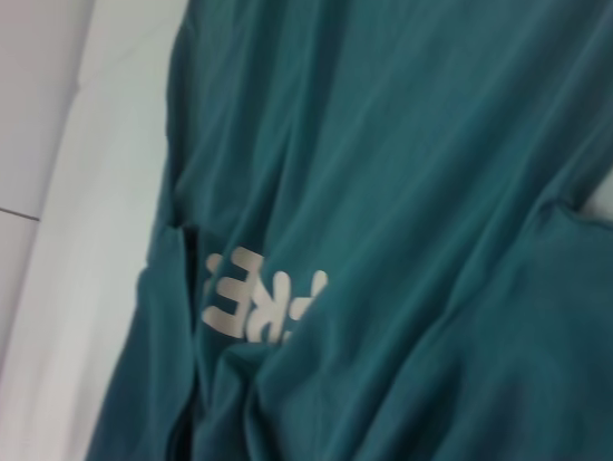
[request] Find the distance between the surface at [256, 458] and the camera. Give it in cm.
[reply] It's roughly 33.1 centimeters from the lens.
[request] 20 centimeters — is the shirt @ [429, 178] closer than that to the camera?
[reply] No
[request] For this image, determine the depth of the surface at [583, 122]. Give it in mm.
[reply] I'd say 244 millimeters.
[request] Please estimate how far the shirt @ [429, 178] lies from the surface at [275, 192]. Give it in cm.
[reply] That's roughly 13.3 centimeters.
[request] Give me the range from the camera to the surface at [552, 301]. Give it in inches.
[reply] The surface at [552, 301] sits about 9.3 inches away.
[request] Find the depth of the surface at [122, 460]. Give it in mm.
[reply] The surface at [122, 460] sits about 475 millimeters away.
